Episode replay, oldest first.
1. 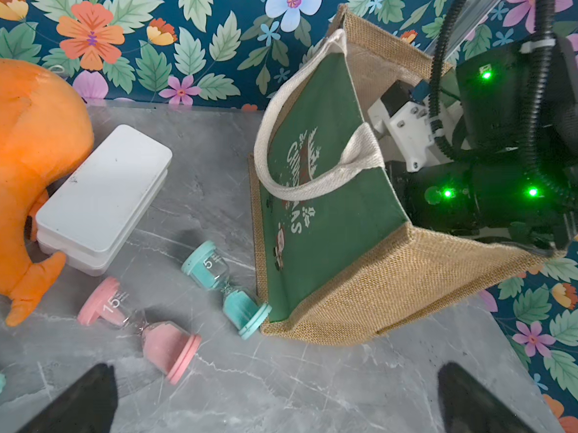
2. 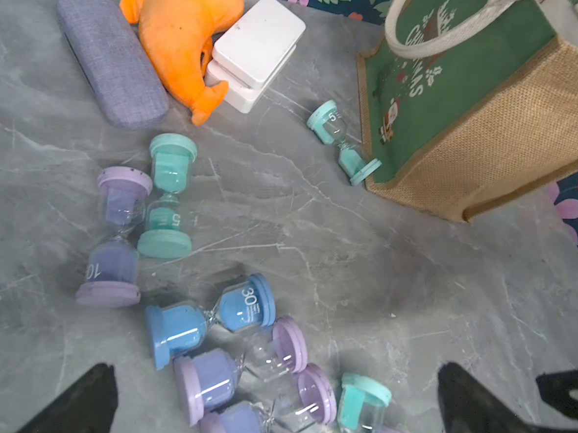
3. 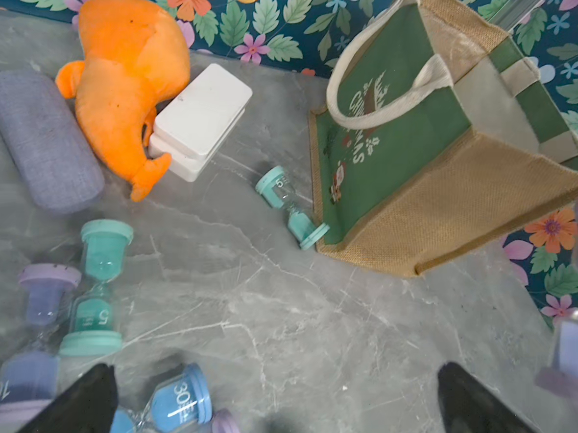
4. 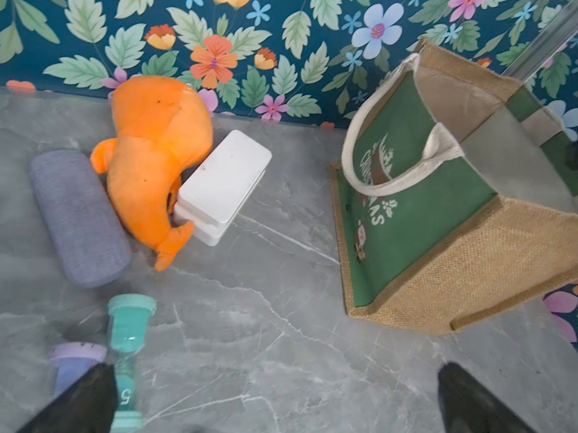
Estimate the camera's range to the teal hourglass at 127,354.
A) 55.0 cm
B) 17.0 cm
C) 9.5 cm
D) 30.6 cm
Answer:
D) 30.6 cm
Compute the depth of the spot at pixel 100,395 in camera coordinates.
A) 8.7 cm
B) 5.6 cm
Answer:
A) 8.7 cm
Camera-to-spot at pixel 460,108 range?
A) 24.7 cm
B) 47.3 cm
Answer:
B) 47.3 cm
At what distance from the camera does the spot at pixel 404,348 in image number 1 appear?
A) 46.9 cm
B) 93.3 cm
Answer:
A) 46.9 cm
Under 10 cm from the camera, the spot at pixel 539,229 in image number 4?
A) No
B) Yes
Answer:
A) No
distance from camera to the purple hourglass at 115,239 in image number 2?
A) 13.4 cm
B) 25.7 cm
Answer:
B) 25.7 cm
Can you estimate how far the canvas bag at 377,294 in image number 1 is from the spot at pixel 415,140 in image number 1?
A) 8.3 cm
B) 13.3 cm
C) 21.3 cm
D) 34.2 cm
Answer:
B) 13.3 cm
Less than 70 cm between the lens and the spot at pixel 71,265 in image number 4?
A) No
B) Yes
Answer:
B) Yes
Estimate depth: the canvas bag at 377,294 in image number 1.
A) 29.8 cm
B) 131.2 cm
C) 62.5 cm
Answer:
A) 29.8 cm
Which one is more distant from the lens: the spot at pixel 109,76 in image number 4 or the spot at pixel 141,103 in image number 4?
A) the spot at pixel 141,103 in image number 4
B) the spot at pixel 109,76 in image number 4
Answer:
B) the spot at pixel 109,76 in image number 4
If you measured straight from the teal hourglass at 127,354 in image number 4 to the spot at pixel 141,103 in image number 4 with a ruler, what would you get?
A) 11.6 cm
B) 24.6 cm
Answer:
B) 24.6 cm
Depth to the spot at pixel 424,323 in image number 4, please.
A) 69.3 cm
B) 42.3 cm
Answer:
B) 42.3 cm
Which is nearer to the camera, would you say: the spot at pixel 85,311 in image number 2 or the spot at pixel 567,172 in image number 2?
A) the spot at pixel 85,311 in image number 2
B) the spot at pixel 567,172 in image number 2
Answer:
A) the spot at pixel 85,311 in image number 2
